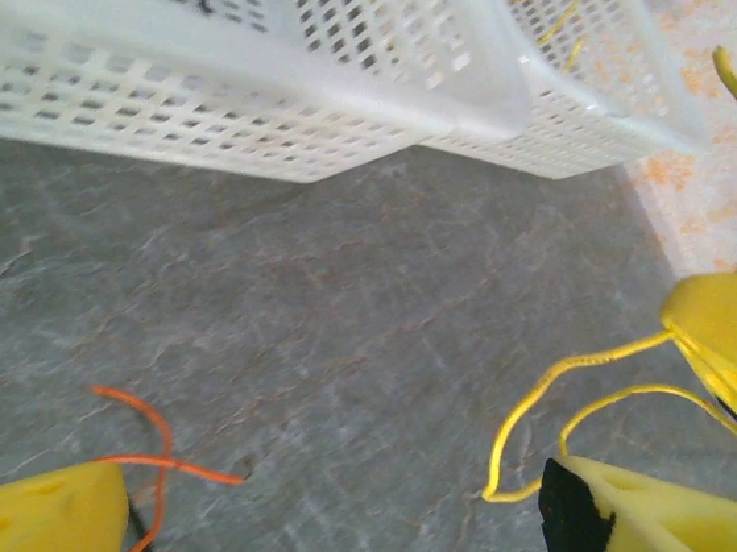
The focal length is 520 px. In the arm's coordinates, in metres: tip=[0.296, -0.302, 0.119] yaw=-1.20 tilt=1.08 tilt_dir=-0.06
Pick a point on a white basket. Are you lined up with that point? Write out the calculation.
White basket: pixel (309, 78)
Going straight down, the gripper lands at: (138, 519)
Error right in the image ≈ -0.008 m, after correcting for the viewing angle (in raw pixels, the point is right of the landing spot)
Error up in the image ≈ 0.098 m
Image right, in the arm's axes = (cos(yaw), sin(yaw)) = (cos(-1.20), sin(-1.20)) = (0.362, -0.932)
Image up, in the arm's axes = (-sin(yaw), cos(yaw)) = (0.932, 0.362)
Move = error right × image right + error up × image up = -0.008 × (0.362, -0.932) + 0.098 × (0.932, 0.362) = (0.088, 0.043) m
Goal = tip + move = (0.296, -0.302) + (0.088, 0.043) = (0.384, -0.259) m
Length of the move = √(0.088² + 0.043²) = 0.098 m
Lined up (within 0.02 m)? 0.098 ≥ 0.02, so no
